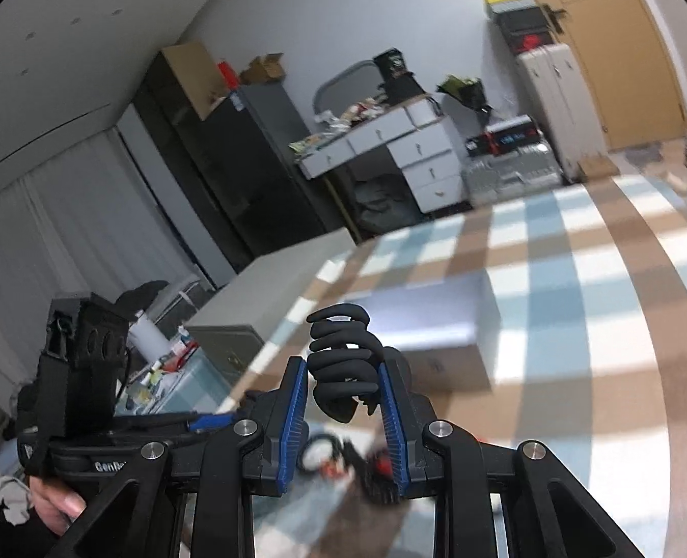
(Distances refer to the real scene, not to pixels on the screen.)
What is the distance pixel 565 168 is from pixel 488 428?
5.112 ft

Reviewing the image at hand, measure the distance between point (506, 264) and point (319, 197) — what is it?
190.9 centimetres

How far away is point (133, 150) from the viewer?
2.634 meters

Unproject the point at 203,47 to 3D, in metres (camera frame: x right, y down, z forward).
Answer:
(-1.295, -2.155, 2.105)

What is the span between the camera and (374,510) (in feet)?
0.640

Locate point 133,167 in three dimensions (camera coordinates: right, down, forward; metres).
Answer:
(-2.330, -1.255, 2.752)

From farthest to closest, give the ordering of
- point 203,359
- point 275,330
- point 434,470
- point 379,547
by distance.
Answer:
1. point 203,359
2. point 275,330
3. point 379,547
4. point 434,470

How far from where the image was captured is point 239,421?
0.254 ft

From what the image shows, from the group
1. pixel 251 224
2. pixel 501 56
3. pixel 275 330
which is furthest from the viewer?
pixel 251 224

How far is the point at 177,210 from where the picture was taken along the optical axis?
2.869 meters

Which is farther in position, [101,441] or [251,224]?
[251,224]

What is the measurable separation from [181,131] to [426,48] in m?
2.057

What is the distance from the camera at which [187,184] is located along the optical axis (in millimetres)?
2597

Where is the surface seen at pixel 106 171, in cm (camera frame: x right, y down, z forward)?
(-266.5, -123.3, 264.0)

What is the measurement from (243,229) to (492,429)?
266.3 centimetres

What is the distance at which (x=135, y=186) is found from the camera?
2.873 meters

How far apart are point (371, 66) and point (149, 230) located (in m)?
2.802

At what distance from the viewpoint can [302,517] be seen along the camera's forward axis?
0.214 metres

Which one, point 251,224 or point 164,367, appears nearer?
point 164,367

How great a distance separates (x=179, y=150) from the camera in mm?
2400

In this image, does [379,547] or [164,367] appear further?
[164,367]

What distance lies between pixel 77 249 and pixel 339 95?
295.8 cm

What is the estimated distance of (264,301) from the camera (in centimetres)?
61.5
